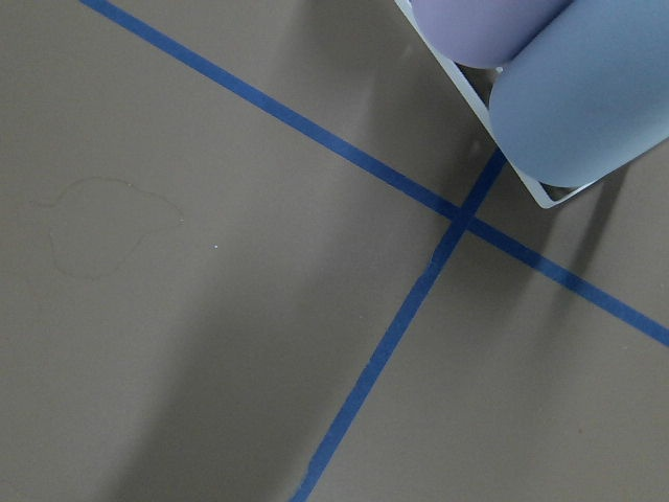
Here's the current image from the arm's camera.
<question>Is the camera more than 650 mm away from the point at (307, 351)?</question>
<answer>No.</answer>
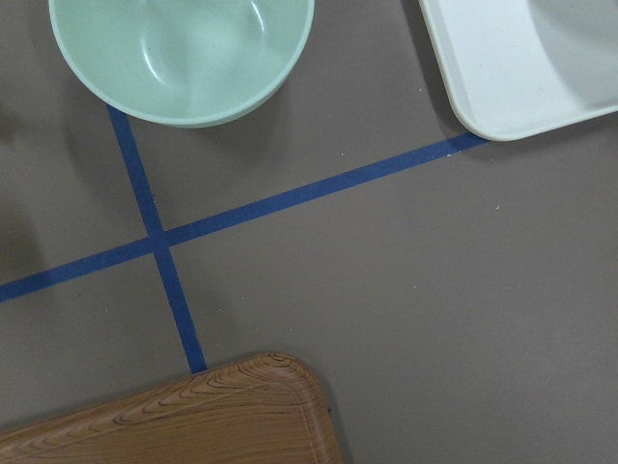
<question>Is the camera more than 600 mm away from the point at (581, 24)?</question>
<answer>No.</answer>
